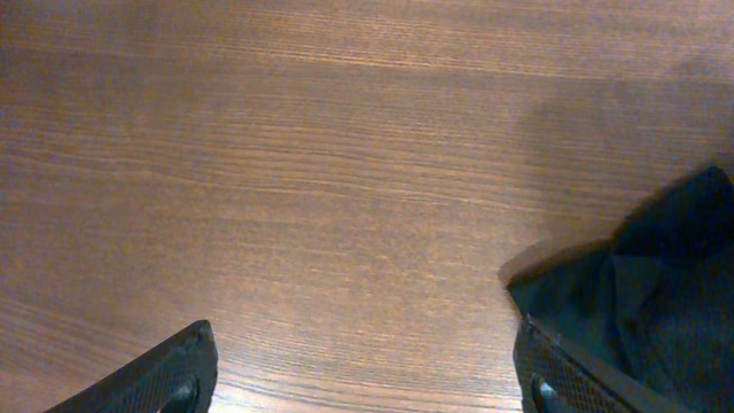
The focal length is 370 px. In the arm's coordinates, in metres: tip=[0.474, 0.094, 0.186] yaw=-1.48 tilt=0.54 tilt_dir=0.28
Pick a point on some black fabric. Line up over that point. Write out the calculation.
Black fabric: at (635, 299)
Going straight down, the gripper lands at: (393, 269)
Gap right in the image ≈ 0.175 m
Gap up in the image ≈ -0.019 m
Image right, in the arm's axes = (cos(yaw), sin(yaw)) = (cos(-1.48), sin(-1.48)) = (0.091, -0.996)
Image up, in the arm's axes = (-sin(yaw), cos(yaw)) = (0.996, 0.091)
Move = gap right × image right + gap up × image up = 0.175 × (0.091, -0.996) + (-0.019) × (0.996, 0.091) = (-0.003, -0.176) m
New position = tip + move = (0.474, 0.094) + (-0.003, -0.176) = (0.471, -0.082) m
Distance to move = √((-0.003)² + (-0.176)²) = 0.176 m
Lined up before moving (within 0.02 m)? 0.176 ≥ 0.02, so no
